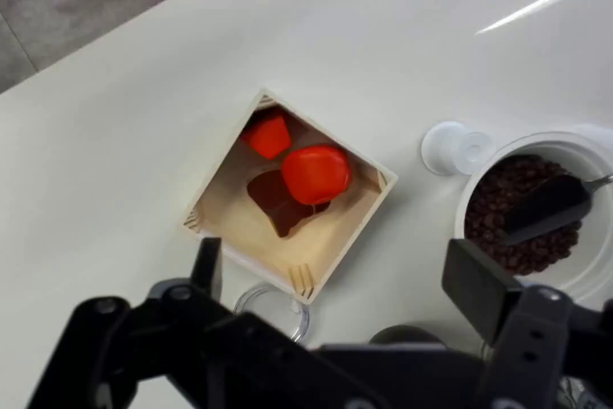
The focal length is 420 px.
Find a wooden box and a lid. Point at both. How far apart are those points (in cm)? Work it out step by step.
Wooden box: pixel (294, 260), depth ~ 40.8 cm
Lid: pixel (264, 300), depth ~ 41.7 cm
Offset in the image plane ~ 5.0 cm
Depth offset = 41.7 - 40.8 = 0.9 cm
Straight-line distance = sqrt(offset in the image plane**2 + depth offset**2) = sqrt(5.0**2 + 0.9**2) = 5.1 cm
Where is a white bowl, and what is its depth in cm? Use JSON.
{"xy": [580, 274], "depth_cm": 37.2}
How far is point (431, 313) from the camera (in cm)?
42.5
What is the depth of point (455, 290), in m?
0.151
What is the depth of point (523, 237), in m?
0.384
